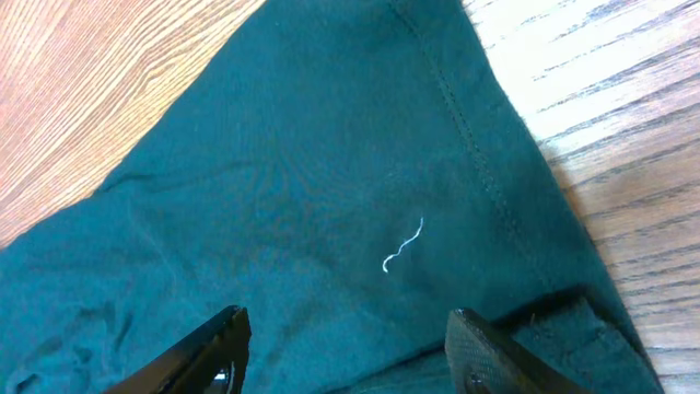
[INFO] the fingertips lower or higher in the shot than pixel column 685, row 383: higher
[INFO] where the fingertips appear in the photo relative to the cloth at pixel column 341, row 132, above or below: below
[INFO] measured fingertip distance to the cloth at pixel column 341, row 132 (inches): 3.9
